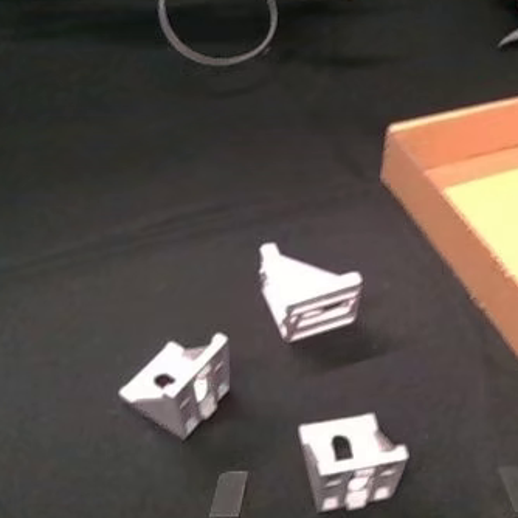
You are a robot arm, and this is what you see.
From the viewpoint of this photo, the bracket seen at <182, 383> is 250 mm away.
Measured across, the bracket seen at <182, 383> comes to 51 mm.
